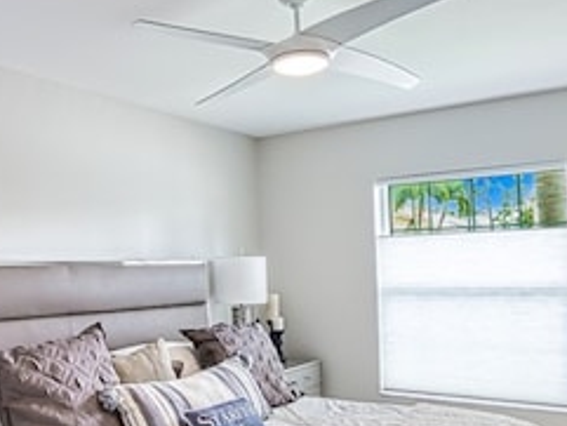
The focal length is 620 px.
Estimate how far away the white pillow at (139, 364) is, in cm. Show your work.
Endpoints: (115, 372), (171, 358)
Real size: about 28.4 cm
Size in pixels = sqrt((171 - 115)^2 + (372 - 358)^2) = 58 px
Depth = focal length * real size / size in pixels = 620 * 28.4 / 58 = 303.6 cm
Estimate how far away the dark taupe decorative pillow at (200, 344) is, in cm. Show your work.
Endpoints: (180, 333), (223, 326)
Real size: about 23.9 cm
Size in pixels = sqrt((223 - 180)^2 + (333 - 326)^2) = 44 px
Depth = focal length * real size / size in pixels = 620 * 23.9 / 44 = 336.8 cm
